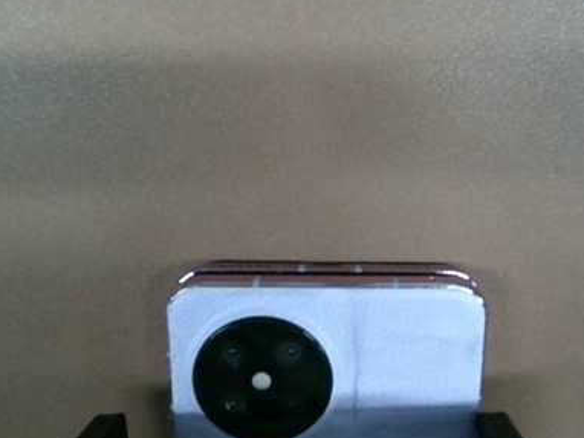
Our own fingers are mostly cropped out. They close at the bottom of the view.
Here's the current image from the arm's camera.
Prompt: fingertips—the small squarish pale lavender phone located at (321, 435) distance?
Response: 1.1 in in a straight line.

